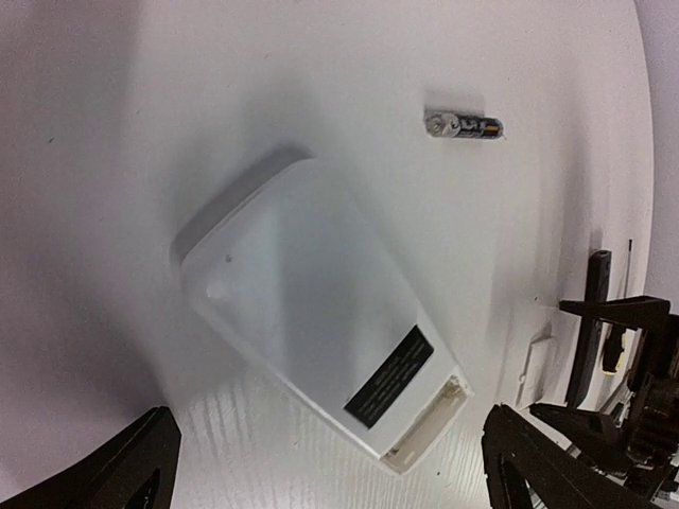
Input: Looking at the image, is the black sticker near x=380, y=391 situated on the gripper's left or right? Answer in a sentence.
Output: In the photo, the black sticker near x=380, y=391 is found to the right of the gripper.
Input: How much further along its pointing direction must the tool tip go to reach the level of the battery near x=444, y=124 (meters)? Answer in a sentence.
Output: For the fingertips to be even with the battery near x=444, y=124, the arm must advance 0.073 m.
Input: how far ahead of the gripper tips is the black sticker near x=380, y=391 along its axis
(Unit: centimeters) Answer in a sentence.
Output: Moving straight along its axis, the tool tip reaches the level of the black sticker near x=380, y=391 after 2.1 cm.
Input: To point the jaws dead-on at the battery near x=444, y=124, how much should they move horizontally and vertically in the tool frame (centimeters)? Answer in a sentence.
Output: The alignment correction needed for the battery near x=444, y=124 in the gripper frame is 4.3 cm right and 7.6 cm up.
